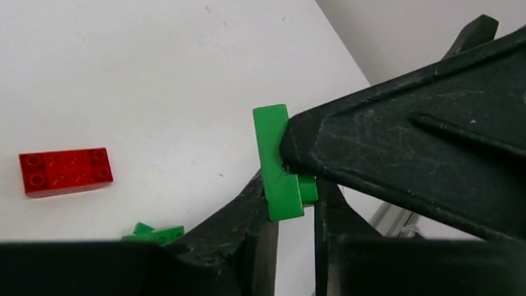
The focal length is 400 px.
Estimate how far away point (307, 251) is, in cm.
47.4
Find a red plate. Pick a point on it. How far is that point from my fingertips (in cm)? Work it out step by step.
Where the fingertips would meet: pixel (296, 179), depth ≈ 14.9 cm
Red plate: pixel (66, 171), depth ≈ 31.4 cm
Ahead = object depth - fingertip depth = 31.4 - 14.9 = 16.5 cm
Right of the fingertips ≈ -19.1 cm
Down from the fingertips ≈ 1.2 cm
Straight-line distance = √(ahead² + right² + down²) = √(16.5² + (-19.1)² + 1.2²) = 25.3 cm
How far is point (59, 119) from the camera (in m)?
0.345
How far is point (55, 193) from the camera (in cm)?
31.2
